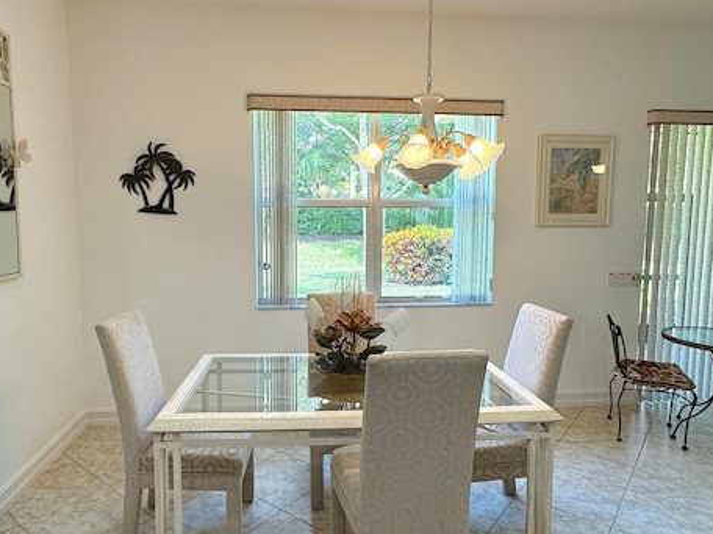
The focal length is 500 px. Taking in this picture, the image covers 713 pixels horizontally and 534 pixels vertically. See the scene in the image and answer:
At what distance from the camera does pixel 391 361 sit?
1.47m

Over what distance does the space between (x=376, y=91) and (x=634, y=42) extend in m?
1.90

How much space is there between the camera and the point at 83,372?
332cm

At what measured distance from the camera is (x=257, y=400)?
1968 mm

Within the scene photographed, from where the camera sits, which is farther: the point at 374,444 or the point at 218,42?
the point at 218,42

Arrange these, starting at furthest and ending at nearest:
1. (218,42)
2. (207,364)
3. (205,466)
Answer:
(218,42), (207,364), (205,466)

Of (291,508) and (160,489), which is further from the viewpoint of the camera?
(291,508)

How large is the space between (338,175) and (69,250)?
6.14ft

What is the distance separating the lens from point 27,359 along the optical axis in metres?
2.61

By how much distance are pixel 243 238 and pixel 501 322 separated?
1.98 meters

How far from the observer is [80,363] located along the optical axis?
3286mm

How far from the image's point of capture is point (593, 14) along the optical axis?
3517mm

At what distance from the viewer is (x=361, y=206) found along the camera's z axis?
363 cm

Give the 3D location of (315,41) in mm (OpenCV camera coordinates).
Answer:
(-287, -1523, 3376)

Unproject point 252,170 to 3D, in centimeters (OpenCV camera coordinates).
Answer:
(-72, -66, 341)

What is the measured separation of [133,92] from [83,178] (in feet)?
2.16

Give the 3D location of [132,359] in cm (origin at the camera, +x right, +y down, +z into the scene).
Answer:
(-92, 38, 199)

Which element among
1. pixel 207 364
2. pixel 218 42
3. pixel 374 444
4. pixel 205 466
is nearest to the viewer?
pixel 374 444

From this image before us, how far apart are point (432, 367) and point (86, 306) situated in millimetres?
2740

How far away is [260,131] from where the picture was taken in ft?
11.3

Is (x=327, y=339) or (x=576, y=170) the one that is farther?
(x=576, y=170)

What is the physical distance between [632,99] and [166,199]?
11.1ft

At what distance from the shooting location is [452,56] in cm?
352
